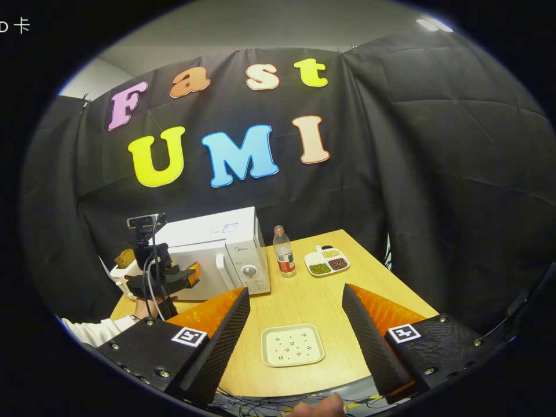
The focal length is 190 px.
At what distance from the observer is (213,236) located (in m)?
0.513

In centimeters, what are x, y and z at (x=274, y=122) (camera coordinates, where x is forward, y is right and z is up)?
(76.7, -2.2, 44.5)

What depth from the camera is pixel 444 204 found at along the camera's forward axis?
517mm

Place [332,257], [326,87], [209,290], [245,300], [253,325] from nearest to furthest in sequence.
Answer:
[245,300] < [253,325] < [209,290] < [332,257] < [326,87]

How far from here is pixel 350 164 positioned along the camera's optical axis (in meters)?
0.878

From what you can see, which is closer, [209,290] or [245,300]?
[245,300]

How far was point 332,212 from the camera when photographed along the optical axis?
91.6 cm

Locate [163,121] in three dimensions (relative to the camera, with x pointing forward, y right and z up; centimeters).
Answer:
(65.2, -54.1, 45.4)

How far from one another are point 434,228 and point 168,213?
1.180 meters

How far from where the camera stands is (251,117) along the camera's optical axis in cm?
74.0

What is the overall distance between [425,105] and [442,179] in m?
0.366

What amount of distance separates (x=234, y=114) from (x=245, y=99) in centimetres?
9.9

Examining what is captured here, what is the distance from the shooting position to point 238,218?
62.0 cm

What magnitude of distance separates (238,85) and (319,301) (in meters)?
1.045

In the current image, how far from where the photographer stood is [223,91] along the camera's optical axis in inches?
26.78

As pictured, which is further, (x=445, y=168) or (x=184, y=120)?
(x=184, y=120)

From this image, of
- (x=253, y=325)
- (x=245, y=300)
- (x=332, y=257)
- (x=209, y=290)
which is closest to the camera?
(x=245, y=300)

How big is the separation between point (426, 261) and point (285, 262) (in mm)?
647

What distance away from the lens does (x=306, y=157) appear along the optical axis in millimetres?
831

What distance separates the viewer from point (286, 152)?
0.808 meters

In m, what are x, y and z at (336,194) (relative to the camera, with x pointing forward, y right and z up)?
(0.901, 0.292, 0.079)

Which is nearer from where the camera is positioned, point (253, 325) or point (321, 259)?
point (253, 325)

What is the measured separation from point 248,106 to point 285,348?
1.005 metres
